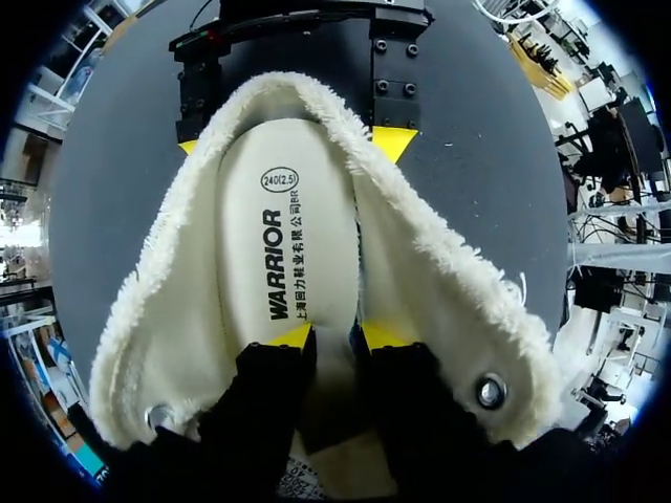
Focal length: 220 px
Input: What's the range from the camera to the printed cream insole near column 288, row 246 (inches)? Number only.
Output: 3.6
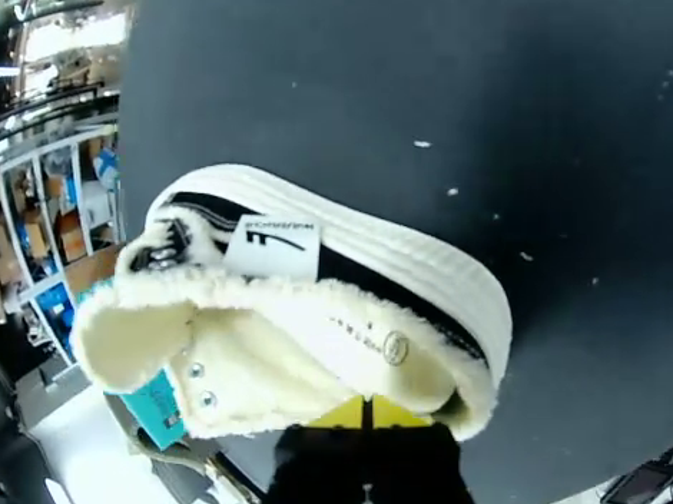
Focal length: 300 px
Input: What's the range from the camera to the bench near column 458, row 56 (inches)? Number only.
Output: 3.5
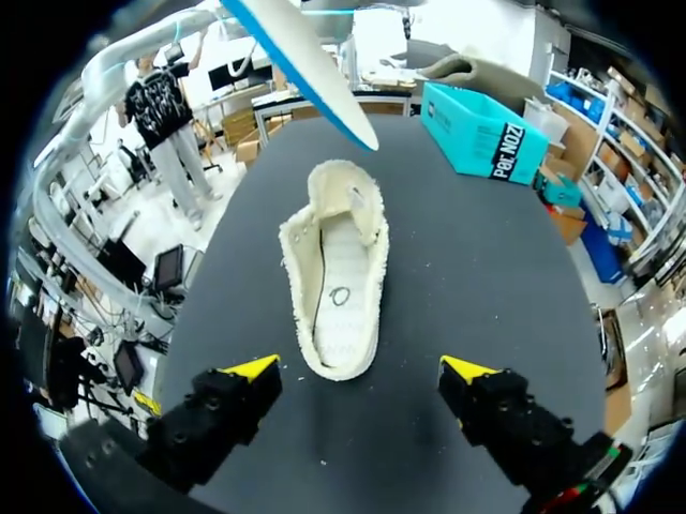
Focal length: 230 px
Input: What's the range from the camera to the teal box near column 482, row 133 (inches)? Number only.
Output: 12.6
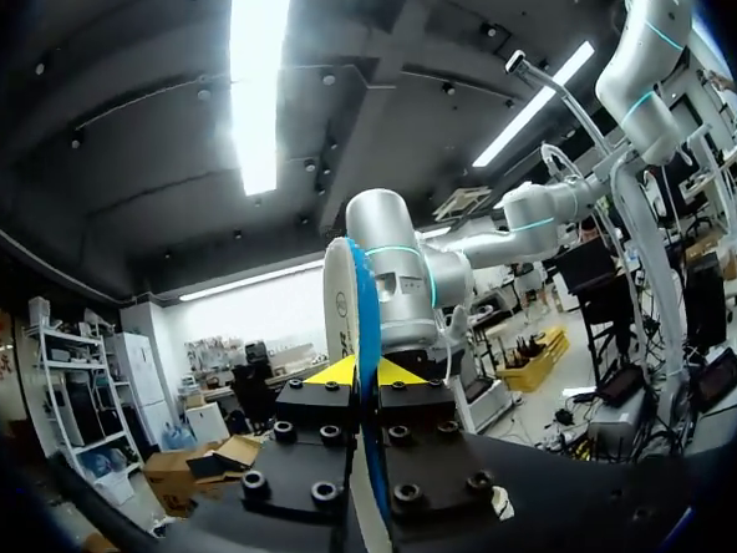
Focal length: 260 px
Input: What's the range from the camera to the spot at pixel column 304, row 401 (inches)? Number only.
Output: 3.2
